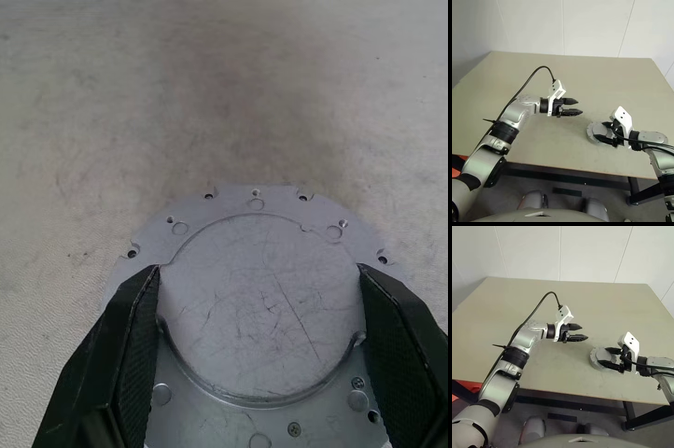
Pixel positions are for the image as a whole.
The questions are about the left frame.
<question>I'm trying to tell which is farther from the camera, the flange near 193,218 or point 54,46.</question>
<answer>Point 54,46, I'd say.</answer>
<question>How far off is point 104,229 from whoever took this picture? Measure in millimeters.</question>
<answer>About 161 mm from the camera.</answer>
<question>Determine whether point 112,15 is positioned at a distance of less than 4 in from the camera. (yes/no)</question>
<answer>no</answer>
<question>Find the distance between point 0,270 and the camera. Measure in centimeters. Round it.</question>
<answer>It's 15 cm away.</answer>
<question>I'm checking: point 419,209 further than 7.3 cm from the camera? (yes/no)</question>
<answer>yes</answer>
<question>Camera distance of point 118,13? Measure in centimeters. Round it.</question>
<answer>Looks like 26 cm.</answer>
